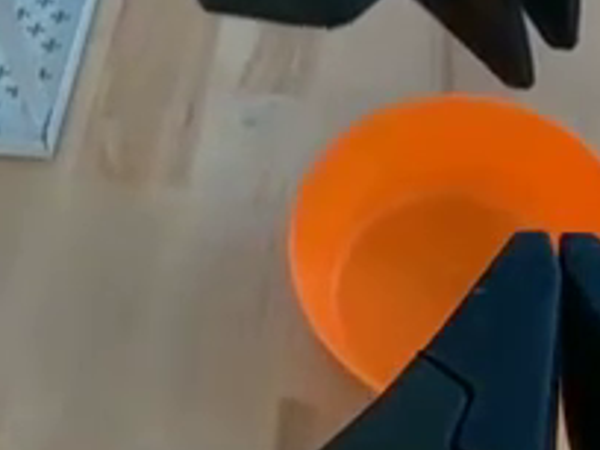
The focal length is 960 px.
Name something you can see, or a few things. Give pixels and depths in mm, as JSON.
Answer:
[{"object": "orange mini bowl", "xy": [454, 227], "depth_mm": 367}]

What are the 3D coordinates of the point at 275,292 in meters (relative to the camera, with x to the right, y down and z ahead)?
(-0.007, 0.024, 0.358)

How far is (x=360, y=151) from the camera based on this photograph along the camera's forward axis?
0.351 meters

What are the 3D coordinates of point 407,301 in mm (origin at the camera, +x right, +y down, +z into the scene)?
(40, 27, 352)

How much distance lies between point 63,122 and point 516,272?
0.328 metres

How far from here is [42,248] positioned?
36.9 cm

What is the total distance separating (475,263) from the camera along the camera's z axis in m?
0.359

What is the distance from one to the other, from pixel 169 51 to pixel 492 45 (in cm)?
16.6

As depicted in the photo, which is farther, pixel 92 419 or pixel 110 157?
pixel 110 157

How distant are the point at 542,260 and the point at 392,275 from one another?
262mm

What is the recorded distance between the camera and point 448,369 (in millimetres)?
74

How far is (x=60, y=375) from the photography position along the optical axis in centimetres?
34.5

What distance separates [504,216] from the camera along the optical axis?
0.369 meters

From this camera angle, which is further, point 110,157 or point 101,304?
point 110,157

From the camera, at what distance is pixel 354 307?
351mm

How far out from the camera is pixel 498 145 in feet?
1.169

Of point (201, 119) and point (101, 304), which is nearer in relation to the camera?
point (101, 304)

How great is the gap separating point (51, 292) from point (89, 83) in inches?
3.66
